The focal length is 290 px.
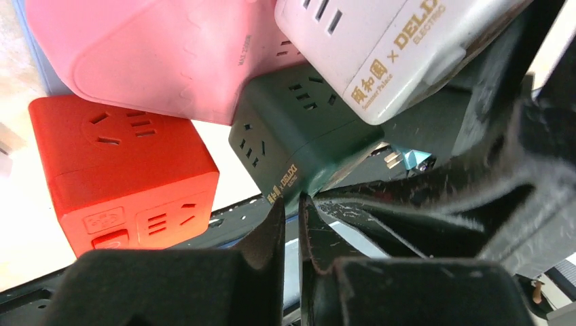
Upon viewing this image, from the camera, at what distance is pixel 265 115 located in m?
0.138

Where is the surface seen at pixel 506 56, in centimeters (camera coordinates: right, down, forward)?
(8.4, -4.2, 11.5)

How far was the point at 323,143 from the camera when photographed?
0.435 ft

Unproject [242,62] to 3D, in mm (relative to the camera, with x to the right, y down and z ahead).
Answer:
(-23, -46, 135)

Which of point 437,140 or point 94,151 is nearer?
point 94,151

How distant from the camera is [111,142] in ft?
0.437

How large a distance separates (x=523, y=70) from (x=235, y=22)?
0.116 m

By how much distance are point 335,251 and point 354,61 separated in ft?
0.216

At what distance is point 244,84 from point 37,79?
4.11 inches

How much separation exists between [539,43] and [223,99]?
132 millimetres

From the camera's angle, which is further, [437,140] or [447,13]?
[437,140]

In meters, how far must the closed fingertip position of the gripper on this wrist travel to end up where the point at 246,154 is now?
0.035

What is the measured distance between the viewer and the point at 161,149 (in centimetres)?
13.6

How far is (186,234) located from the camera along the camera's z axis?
16.5cm

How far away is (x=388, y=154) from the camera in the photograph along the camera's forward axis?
34.0cm

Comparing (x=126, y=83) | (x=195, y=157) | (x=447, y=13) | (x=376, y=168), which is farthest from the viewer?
(x=376, y=168)

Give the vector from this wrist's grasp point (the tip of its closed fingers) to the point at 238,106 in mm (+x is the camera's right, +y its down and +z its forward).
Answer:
(-28, -48, 2)

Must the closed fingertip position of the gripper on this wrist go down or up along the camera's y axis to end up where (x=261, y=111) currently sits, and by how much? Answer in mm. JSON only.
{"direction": "up", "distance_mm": 44}

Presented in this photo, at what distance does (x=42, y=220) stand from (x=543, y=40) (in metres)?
0.306

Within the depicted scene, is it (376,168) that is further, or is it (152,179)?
(376,168)

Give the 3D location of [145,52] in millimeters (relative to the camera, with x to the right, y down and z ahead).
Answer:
(-53, -39, 103)

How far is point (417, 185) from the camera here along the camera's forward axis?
11.7 cm

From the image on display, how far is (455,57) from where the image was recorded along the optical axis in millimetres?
93

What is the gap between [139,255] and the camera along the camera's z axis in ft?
0.117

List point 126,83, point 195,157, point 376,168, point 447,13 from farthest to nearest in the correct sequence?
1. point 376,168
2. point 195,157
3. point 126,83
4. point 447,13

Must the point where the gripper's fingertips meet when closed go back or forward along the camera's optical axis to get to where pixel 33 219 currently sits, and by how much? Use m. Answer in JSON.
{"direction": "forward", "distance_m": 0.060}

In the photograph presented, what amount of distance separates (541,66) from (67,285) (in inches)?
5.96
